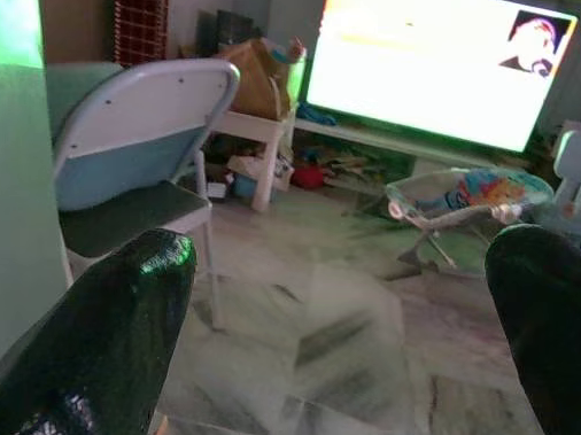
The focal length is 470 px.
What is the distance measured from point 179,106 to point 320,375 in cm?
74.2

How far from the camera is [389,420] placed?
1.10m

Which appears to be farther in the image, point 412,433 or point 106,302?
point 412,433

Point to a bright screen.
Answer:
(431, 62)

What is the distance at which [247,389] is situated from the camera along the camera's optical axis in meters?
1.11

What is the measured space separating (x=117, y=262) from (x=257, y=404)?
3.576 ft

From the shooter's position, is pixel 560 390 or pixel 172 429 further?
pixel 172 429

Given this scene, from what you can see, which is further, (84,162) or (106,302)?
(84,162)

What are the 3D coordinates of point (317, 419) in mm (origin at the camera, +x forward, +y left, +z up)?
(1067, -62, -467)

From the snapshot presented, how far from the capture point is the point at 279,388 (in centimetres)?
113.3

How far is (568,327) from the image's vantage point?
7.4 centimetres

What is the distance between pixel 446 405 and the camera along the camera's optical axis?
1.17 meters

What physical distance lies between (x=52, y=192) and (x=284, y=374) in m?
0.76

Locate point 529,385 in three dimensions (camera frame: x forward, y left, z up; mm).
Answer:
(86, -45, -31)

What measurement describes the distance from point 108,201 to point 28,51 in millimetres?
510

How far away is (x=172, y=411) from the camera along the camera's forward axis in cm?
102.4

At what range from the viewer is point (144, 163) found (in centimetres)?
100.0

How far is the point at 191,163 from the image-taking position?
115.3cm
